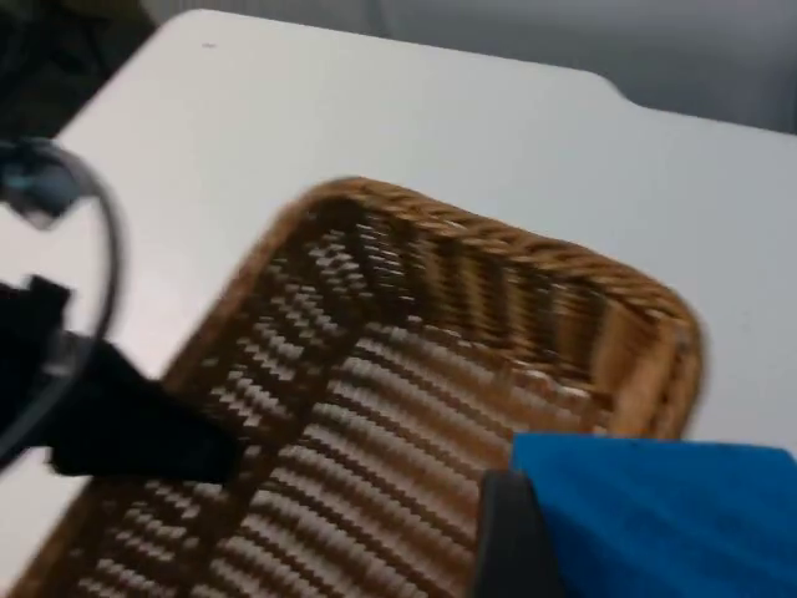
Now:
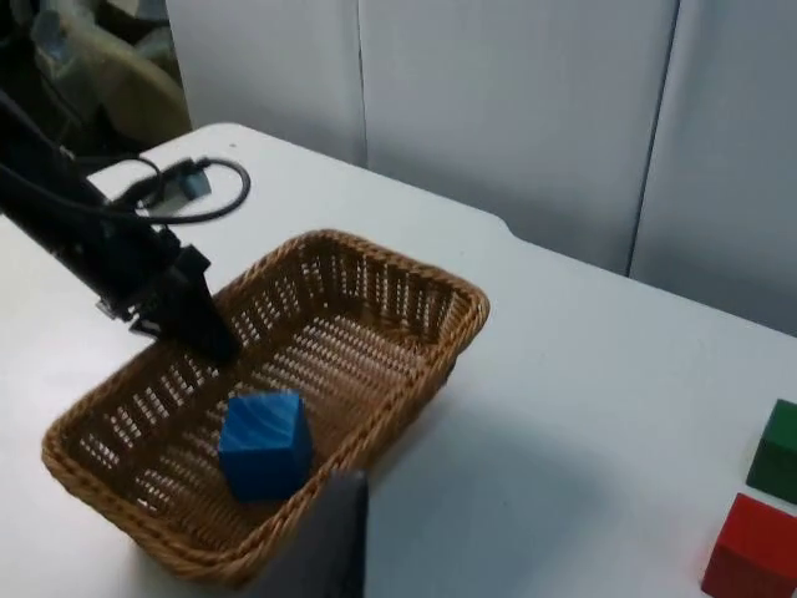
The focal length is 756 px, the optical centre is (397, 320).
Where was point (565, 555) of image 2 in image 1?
out of view
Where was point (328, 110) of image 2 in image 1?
out of view
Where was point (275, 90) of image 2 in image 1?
out of view
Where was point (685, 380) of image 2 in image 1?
out of view
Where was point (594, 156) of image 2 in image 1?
out of view
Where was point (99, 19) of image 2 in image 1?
out of view
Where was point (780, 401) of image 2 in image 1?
out of view
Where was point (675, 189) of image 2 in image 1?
out of view
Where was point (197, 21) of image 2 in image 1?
out of view
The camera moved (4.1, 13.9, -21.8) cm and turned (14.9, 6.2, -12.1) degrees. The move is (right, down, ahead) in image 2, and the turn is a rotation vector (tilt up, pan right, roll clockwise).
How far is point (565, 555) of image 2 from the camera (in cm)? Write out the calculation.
Match in image 1: out of view, so can't triangulate
Depth ≈ 52.4 cm
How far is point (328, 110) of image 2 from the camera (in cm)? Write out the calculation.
Match in image 1: out of view, so can't triangulate
Depth ≈ 107.8 cm
